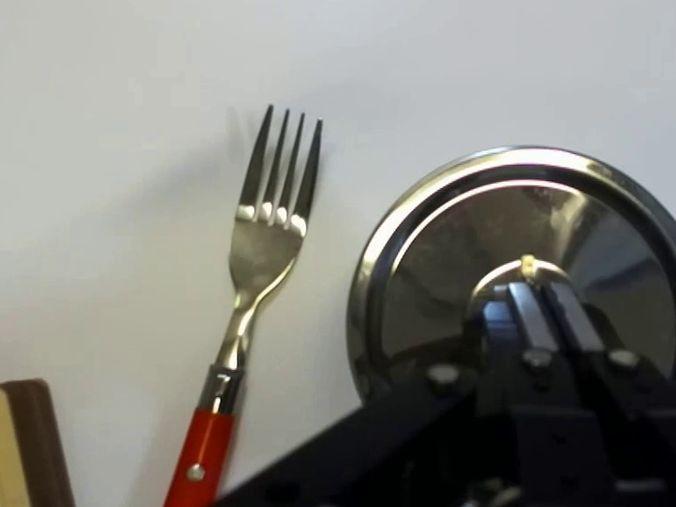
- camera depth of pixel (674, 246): 0.181 m
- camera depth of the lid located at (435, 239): 0.191 m
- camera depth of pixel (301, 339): 0.244 m
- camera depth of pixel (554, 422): 0.099 m
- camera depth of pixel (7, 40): 0.272 m
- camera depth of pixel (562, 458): 0.091 m
